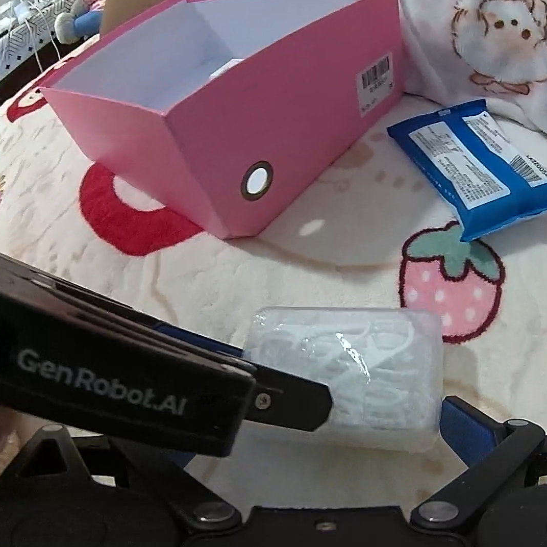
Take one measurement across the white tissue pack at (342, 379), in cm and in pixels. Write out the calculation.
Actual span ≈ 5.2 cm
Edge pixels: (342, 444), (343, 308)
Span in pixels = √((343 − 342)² + (444 − 308)²) = 136 px
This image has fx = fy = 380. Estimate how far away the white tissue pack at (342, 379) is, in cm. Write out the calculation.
Depth = focal length × actual span / span in pixels = 380 × 5.2 / 136 = 14.5 cm
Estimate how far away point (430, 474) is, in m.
0.16
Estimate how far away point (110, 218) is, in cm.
27.9
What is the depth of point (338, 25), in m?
0.18
